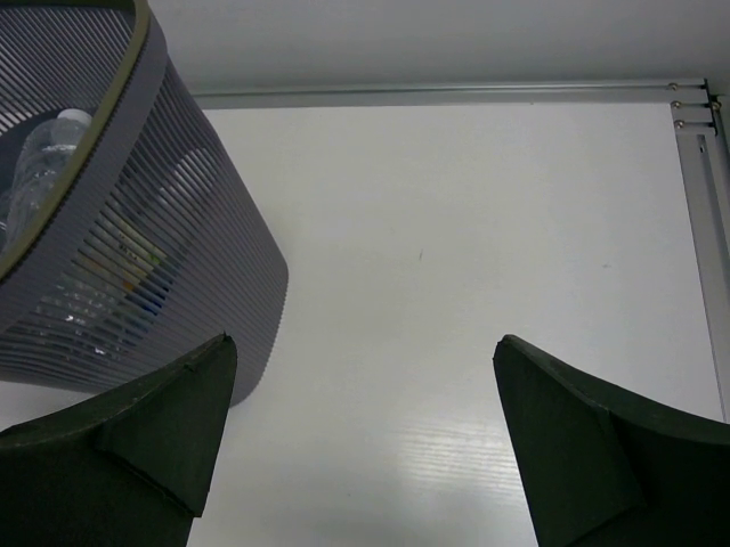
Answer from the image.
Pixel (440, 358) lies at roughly 43.5 cm from the camera.
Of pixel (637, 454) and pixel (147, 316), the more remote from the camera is pixel (147, 316).
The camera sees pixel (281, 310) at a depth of 47.7 cm.
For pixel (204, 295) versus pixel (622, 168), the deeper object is pixel (622, 168).
